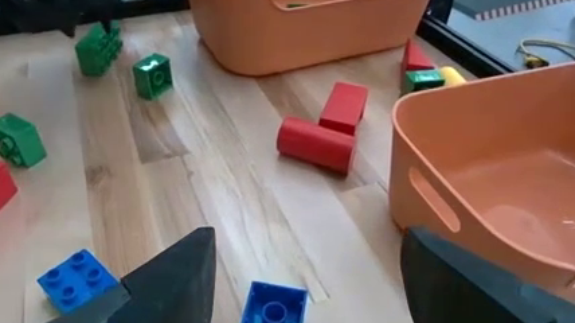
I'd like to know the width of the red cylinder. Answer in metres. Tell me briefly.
Probably around 0.029 m.

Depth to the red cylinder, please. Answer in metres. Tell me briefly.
The camera is 0.345 m from the red cylinder.

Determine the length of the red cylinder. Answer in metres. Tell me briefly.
0.062 m, roughly.

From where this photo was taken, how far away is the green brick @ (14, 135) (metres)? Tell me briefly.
It's about 0.330 m away.

